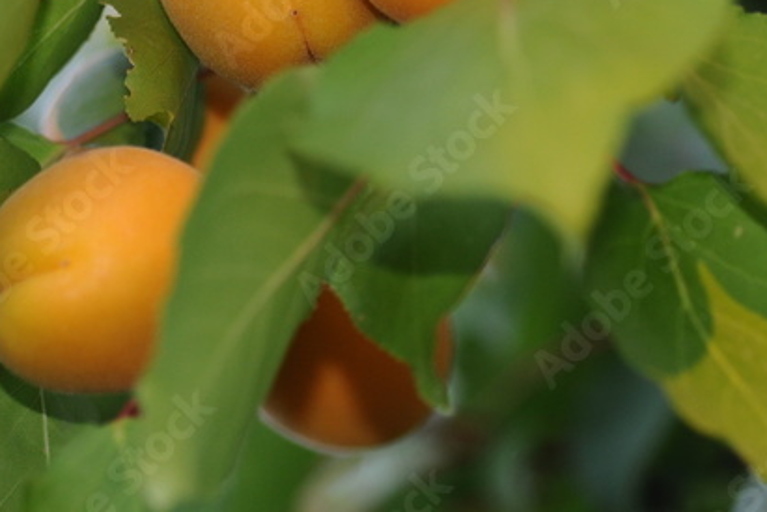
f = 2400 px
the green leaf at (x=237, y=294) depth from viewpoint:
38.7 cm
